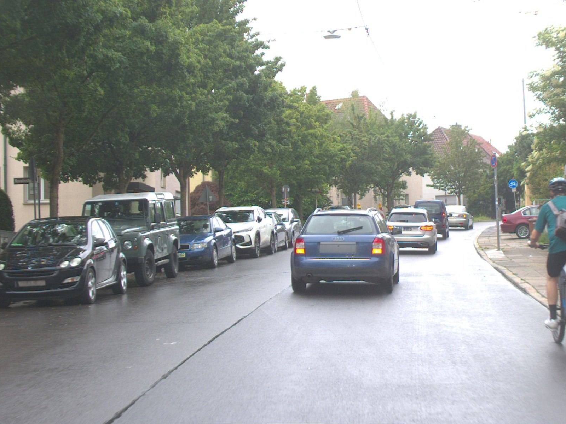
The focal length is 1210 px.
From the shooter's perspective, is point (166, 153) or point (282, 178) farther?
point (282, 178)

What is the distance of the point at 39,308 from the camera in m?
19.5

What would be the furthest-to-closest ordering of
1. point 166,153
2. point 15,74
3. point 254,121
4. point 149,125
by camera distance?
point 254,121
point 166,153
point 149,125
point 15,74

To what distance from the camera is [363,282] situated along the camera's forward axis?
20.1m

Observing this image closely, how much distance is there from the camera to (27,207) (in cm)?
4307

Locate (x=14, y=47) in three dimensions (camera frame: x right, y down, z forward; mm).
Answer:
(-4450, -2714, 20082)

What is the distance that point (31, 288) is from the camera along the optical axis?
19.7 metres

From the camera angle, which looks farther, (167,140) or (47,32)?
(167,140)

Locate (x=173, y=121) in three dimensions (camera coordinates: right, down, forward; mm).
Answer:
(-3011, -2455, 33198)

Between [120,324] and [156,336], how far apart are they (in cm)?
210

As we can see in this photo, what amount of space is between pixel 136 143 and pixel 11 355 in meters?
21.3

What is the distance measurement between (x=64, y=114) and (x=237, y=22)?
13.6 meters

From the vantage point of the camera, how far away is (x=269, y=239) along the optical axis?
3890cm

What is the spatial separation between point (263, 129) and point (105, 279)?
22.0 meters

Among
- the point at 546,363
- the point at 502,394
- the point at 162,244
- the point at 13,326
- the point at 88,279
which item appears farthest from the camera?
the point at 162,244

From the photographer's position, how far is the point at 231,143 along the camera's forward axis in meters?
41.5

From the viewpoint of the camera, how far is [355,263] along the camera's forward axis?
1942 cm

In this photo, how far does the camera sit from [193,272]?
1185 inches

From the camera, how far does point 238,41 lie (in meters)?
41.0

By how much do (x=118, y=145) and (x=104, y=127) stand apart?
4.36 m

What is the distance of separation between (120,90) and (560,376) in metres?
18.7

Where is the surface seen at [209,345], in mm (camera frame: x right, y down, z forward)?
(-799, 1441, 13200)

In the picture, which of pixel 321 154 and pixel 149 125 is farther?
pixel 321 154
